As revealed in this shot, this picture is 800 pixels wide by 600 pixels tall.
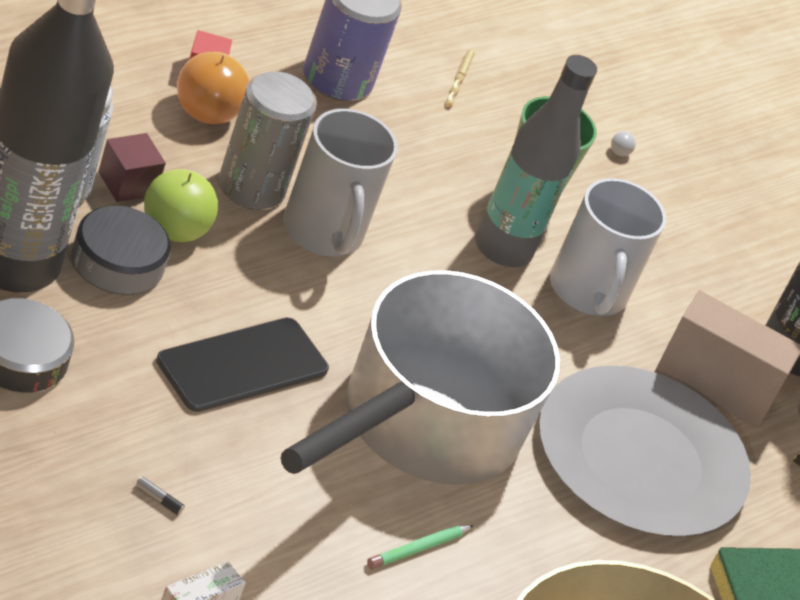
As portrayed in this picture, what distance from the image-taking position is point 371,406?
7.068ft

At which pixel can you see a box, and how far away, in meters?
(728,358), 2.391 meters

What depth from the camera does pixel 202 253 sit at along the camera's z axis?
7.809 feet

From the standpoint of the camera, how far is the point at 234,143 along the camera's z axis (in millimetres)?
2404

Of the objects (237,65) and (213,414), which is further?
(237,65)

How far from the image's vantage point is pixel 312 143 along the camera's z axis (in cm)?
236.7

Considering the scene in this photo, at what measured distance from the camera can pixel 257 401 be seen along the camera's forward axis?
7.445 feet

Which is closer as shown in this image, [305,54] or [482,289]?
[482,289]

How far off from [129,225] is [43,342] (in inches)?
6.90

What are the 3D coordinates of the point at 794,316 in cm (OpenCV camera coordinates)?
(37.2, 1.6, 245.6)

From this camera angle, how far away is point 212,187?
237.1 centimetres

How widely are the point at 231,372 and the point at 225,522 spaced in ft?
0.540

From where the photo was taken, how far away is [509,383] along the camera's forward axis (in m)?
2.355

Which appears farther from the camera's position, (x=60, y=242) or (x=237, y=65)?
(x=237, y=65)

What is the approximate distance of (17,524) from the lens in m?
2.099

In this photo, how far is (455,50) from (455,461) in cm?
60.6

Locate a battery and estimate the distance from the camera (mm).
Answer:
(160,495), 2150 mm

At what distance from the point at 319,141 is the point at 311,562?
1.356 ft

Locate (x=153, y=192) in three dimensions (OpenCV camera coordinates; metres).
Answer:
(-0.223, -0.097, 2.350)
